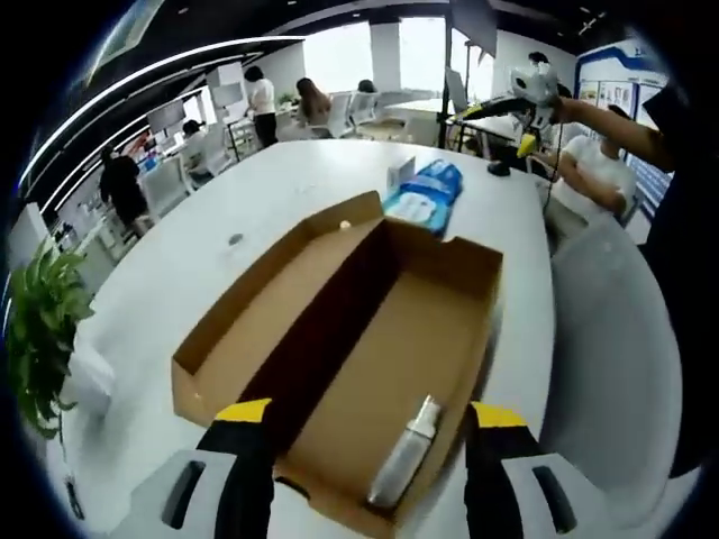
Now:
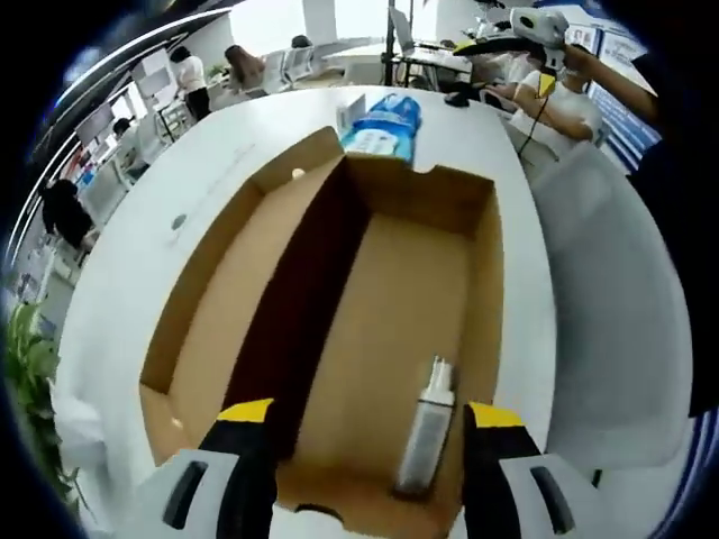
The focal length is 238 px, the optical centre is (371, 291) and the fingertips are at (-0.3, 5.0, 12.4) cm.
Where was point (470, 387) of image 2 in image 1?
[449, 423]
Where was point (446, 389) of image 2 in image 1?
[430, 424]
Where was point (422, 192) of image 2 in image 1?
[446, 257]
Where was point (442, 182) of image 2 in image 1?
[458, 251]
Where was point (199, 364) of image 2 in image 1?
[231, 359]
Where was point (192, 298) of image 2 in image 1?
[237, 308]
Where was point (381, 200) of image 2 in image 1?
[411, 259]
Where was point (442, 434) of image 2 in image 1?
[416, 461]
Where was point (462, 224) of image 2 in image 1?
[475, 289]
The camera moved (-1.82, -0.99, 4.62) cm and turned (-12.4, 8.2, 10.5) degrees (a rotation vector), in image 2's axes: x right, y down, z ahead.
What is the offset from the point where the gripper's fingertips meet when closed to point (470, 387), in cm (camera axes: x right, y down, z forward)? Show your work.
Same point in image 1: (449, 423)
Lens distortion: too large to triangulate
Depth ≈ 15.5 cm
Right of the camera ≈ 7.3 cm
Down from the camera ≈ 7.1 cm
From the fingertips = (right, down, depth) - fingertips = (7.3, 7.1, 15.5) - (-0.3, 5.0, 12.4) = (7.6, 2.1, 3.1) cm
Would closing now pinch that exact spot? no
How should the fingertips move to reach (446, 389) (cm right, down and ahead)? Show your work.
Same point in image 1: (430, 424)
Lens distortion: too large to triangulate
Depth ≈ 17.3 cm
Right of the camera ≈ 6.0 cm
Down from the camera ≈ 7.8 cm
From the fingertips = (right, down, depth) - fingertips = (6.0, 7.8, 17.3) - (-0.3, 5.0, 12.4) = (6.3, 2.8, 4.9) cm
Would closing now pinch that exact spot? no
